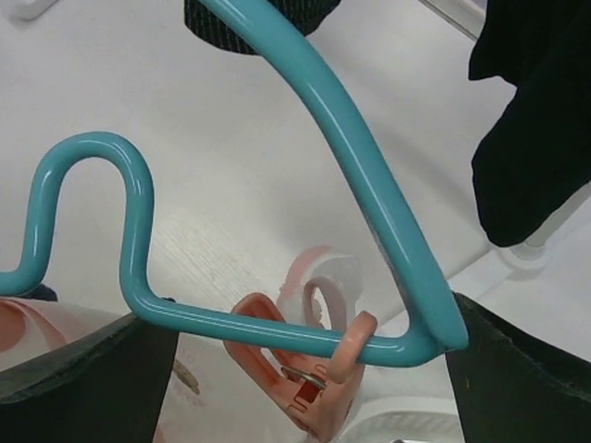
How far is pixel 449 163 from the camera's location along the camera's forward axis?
1.731 feet

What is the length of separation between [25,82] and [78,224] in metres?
0.19

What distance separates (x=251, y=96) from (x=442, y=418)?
0.39 m

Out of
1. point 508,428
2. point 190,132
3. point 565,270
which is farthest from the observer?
point 190,132

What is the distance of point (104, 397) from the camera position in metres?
0.10

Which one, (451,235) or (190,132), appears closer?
(451,235)

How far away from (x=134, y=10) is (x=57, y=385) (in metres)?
0.61

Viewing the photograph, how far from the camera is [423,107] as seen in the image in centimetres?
55.4

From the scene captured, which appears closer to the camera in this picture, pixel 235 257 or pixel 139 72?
pixel 235 257

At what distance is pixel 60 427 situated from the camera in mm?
85

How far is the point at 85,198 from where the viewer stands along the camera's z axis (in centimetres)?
51.8

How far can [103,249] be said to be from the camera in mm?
498

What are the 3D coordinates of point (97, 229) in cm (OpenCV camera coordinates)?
(-19.7, 0.8, 50.6)

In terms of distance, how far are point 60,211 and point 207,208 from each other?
0.483 feet

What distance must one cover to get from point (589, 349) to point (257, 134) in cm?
39.8

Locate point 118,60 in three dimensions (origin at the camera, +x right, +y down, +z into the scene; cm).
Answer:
(-20.0, -18.2, 58.2)

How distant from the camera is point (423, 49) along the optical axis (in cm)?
58.4

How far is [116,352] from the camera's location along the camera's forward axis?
10.6 centimetres

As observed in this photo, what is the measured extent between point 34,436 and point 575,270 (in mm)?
518

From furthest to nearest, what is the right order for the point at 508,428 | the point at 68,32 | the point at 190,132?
the point at 68,32 → the point at 190,132 → the point at 508,428

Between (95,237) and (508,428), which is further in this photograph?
(95,237)

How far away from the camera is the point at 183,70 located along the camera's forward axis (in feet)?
1.89

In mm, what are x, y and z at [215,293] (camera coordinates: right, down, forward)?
(-77, 69, 479)
